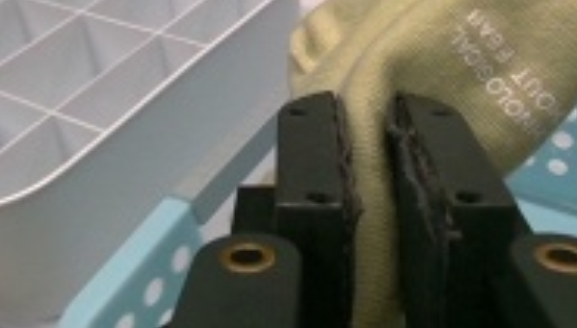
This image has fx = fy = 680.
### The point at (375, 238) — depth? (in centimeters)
Approx. 9 cm.

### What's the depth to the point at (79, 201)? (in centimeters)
Approx. 27 cm.

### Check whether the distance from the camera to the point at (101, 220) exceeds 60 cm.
No.

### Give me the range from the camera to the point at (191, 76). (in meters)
Approx. 0.31 m.

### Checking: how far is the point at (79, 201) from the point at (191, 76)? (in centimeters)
Approx. 7 cm.

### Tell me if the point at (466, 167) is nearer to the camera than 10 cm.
Yes.

